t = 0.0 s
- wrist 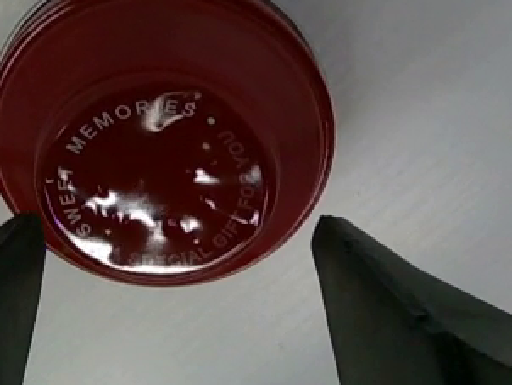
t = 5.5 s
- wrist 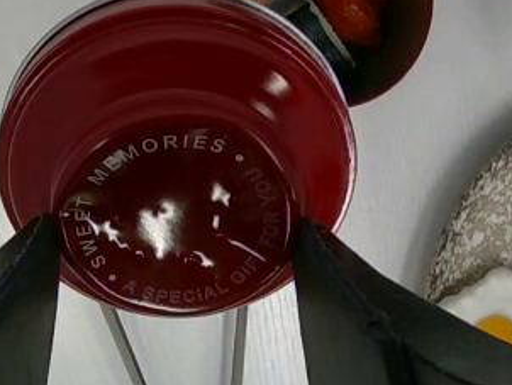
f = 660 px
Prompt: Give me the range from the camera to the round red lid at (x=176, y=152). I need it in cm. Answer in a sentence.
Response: The distance from the camera to the round red lid at (x=176, y=152) is 13.0 cm.

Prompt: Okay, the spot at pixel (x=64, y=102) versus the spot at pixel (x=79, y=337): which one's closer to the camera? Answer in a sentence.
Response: Of the spot at pixel (x=64, y=102) and the spot at pixel (x=79, y=337), the camera is closer to the spot at pixel (x=64, y=102).

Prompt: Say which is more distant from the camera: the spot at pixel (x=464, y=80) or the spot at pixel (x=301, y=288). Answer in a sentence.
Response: Depth comparison of the spot at pixel (x=464, y=80) and the spot at pixel (x=301, y=288): the farther is the spot at pixel (x=464, y=80).

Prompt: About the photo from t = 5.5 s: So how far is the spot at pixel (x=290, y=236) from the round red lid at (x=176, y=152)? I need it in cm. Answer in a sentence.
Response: The real-world distance between the spot at pixel (x=290, y=236) and the round red lid at (x=176, y=152) is approximately 3.1 cm.

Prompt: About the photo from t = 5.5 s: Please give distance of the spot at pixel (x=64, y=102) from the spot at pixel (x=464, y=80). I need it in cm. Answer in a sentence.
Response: As the crow flies, the spot at pixel (x=64, y=102) to the spot at pixel (x=464, y=80) is 30.2 cm.

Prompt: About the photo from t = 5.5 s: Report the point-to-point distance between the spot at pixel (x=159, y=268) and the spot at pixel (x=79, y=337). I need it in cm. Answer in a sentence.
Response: From the spot at pixel (x=159, y=268) to the spot at pixel (x=79, y=337) it is 25.8 cm.

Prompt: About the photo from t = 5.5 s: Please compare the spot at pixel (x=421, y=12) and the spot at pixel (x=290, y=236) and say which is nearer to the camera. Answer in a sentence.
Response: Between the spot at pixel (x=421, y=12) and the spot at pixel (x=290, y=236), the one more in the foreground is the spot at pixel (x=290, y=236).

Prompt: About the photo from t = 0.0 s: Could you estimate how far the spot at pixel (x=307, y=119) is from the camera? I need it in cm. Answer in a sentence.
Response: The spot at pixel (x=307, y=119) lies at roughly 15.0 cm from the camera.

